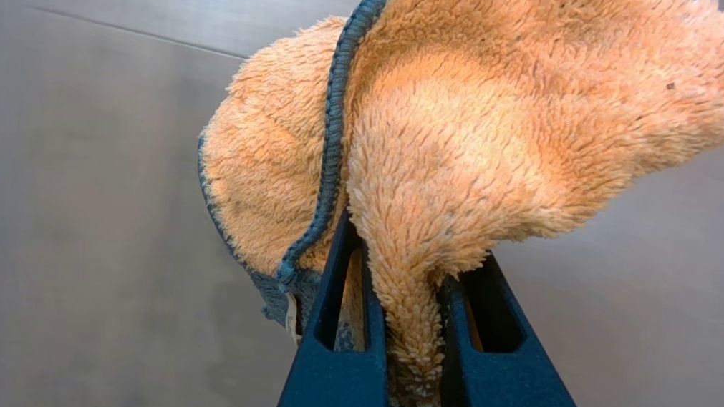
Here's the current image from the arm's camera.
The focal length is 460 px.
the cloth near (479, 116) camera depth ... 94 millimetres.
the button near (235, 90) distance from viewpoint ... Not in the image.
